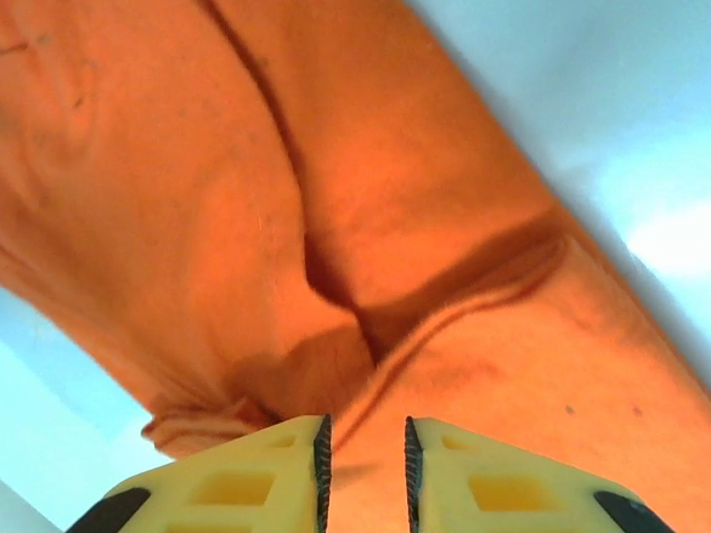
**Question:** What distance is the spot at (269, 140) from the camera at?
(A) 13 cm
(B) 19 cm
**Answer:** A

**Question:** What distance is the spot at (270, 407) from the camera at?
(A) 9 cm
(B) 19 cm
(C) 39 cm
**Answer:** B

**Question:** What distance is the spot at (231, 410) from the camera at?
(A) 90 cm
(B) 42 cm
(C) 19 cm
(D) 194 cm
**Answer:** C

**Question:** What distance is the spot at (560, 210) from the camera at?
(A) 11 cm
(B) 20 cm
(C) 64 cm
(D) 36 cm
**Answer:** A

